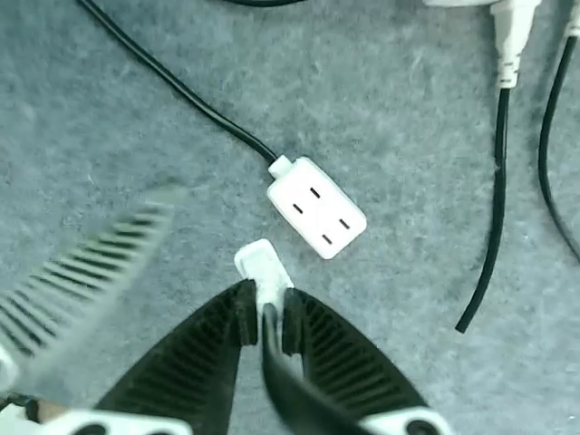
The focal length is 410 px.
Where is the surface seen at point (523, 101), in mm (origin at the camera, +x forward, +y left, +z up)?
(201, -109, 57)

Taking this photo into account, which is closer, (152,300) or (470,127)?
(470,127)

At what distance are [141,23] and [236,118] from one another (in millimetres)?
64

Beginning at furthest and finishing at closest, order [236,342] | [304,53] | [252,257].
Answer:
[304,53] > [252,257] > [236,342]

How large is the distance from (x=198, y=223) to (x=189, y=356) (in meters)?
0.138

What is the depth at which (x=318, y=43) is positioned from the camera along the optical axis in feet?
0.654

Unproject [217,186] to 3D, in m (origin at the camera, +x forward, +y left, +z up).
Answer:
(0.220, 0.044, 0.017)

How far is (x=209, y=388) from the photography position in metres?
0.086

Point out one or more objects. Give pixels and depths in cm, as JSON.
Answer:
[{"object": "outlet socket", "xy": [317, 218], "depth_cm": 20.3}]

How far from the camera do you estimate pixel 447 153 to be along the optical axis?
0.209 meters

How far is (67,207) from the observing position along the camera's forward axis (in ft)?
0.745

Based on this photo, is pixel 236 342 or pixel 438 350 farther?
pixel 438 350

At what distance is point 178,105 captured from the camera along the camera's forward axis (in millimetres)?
210

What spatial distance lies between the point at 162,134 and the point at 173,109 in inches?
0.57

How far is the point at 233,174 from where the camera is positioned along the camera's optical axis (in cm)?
21.8

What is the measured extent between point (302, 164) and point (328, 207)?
25 millimetres

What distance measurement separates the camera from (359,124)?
20.8 cm

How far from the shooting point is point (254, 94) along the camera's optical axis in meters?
0.207
